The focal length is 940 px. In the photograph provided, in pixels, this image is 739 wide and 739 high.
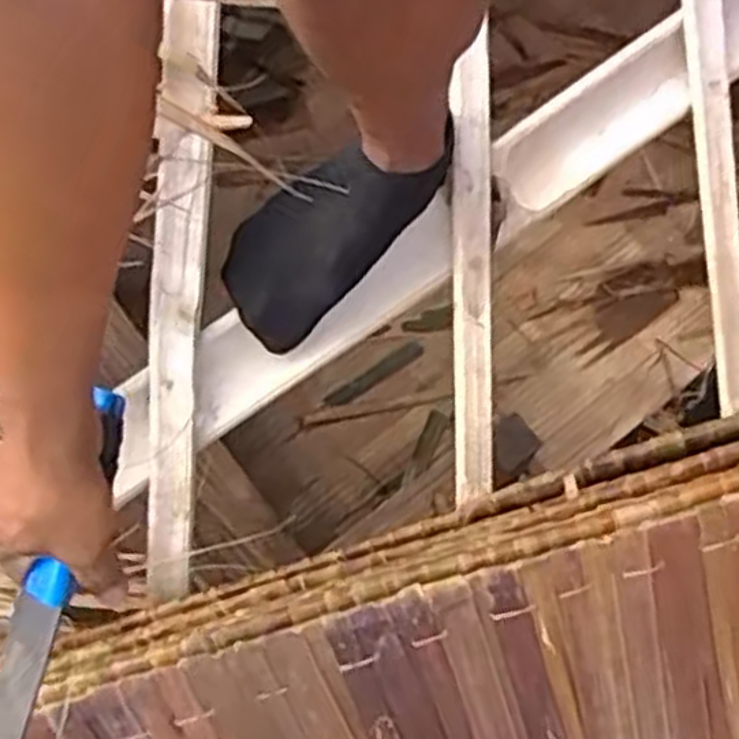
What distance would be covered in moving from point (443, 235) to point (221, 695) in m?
0.403

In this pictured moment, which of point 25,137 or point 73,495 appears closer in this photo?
point 25,137

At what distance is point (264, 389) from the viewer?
30.01 inches

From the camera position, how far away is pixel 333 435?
2910mm

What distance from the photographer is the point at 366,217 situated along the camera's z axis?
71.8 cm

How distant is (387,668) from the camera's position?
2.068 feet

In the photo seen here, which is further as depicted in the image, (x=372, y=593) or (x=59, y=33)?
(x=372, y=593)

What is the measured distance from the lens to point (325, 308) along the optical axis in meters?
0.745

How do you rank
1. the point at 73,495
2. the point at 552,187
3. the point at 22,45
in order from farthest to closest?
the point at 552,187
the point at 73,495
the point at 22,45

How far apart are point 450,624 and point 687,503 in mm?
179

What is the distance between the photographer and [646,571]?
622mm

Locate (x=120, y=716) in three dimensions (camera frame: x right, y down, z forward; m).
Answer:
(-0.172, 0.241, 0.636)

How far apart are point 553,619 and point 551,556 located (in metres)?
0.053

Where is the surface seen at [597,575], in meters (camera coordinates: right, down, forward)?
(0.155, 0.141, 0.618)

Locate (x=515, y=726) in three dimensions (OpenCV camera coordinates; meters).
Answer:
(0.110, 0.268, 0.674)

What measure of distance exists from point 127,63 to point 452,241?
0.471m

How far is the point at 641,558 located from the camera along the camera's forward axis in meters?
0.618

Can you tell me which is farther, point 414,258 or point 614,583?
point 414,258

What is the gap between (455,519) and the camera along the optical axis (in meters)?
0.671

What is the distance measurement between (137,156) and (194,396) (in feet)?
1.182

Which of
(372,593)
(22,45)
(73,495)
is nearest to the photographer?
(22,45)

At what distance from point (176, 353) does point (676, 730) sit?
0.489 meters

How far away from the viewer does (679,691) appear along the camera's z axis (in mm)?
688
